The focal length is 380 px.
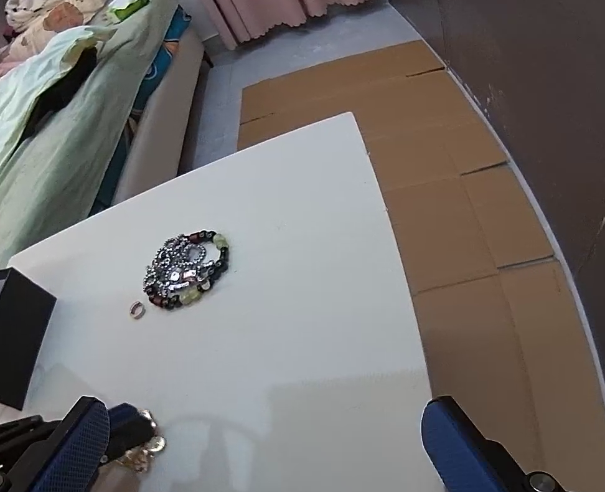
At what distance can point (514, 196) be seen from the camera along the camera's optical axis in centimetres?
72.2

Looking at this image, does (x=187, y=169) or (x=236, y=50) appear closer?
(x=187, y=169)

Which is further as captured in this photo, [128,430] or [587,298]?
[587,298]

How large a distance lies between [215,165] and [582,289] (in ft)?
2.07

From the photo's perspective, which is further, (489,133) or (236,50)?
(236,50)

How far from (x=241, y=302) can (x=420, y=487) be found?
15.0cm

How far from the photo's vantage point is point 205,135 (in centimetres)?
122.4

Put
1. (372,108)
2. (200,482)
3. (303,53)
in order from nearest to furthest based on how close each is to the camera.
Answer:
(200,482), (372,108), (303,53)

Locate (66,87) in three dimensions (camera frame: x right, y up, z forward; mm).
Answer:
(-511, 376, 690)

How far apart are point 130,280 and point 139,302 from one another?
2.9 cm

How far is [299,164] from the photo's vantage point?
0.946 feet

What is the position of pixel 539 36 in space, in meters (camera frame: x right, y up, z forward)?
(0.389, 0.349, 0.464)

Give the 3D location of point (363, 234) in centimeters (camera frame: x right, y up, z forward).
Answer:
(3.7, 0.7, 23.1)

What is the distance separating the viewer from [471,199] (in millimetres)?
753

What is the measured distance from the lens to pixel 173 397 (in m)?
0.21

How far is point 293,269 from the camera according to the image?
236mm

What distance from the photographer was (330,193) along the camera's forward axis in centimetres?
26.0

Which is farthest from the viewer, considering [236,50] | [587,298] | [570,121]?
[236,50]

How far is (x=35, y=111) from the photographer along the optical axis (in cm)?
65.3

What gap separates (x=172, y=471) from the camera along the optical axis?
0.18 meters

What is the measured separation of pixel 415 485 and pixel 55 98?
91.5 centimetres

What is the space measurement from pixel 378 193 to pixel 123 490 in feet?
0.82

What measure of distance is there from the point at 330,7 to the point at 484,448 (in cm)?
191.2
